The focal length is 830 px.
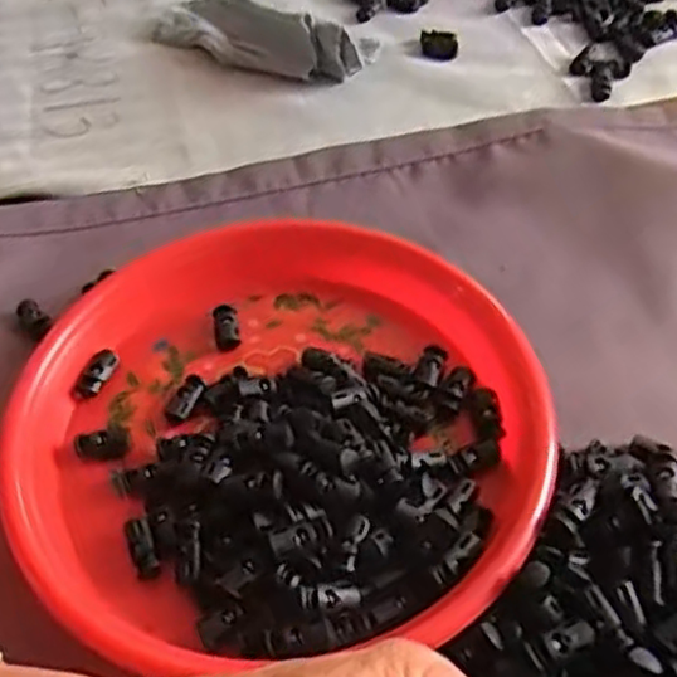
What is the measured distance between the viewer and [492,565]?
349 millimetres

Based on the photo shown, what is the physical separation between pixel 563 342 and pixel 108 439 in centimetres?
24.4

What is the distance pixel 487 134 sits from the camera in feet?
1.829

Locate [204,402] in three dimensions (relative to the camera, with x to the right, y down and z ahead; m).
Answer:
(-0.069, 0.032, 0.423)

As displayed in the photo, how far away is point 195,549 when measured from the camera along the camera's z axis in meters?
0.367

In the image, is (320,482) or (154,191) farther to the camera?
(154,191)

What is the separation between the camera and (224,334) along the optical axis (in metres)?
0.453

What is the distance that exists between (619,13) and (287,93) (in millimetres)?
268

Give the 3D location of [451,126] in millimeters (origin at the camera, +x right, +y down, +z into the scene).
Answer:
(76, -144, 566)

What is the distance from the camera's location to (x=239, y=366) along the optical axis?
0.437 meters

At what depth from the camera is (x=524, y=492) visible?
0.373 meters

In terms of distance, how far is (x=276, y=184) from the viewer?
1.769 ft

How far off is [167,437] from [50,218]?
0.190 metres

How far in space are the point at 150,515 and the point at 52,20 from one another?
0.499 meters

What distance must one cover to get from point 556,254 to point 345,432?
185mm

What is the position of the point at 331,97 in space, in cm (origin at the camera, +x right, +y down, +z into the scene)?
(-0.5, -17.7, 60.8)

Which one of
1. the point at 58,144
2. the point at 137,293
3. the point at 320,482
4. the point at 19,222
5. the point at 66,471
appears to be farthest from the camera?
the point at 58,144

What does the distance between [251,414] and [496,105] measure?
1.019ft

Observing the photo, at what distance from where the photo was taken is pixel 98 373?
440 mm

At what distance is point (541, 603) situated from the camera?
336 millimetres

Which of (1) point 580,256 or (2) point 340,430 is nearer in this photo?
(2) point 340,430

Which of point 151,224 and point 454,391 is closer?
point 454,391

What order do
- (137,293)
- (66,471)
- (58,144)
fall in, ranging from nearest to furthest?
(66,471)
(137,293)
(58,144)
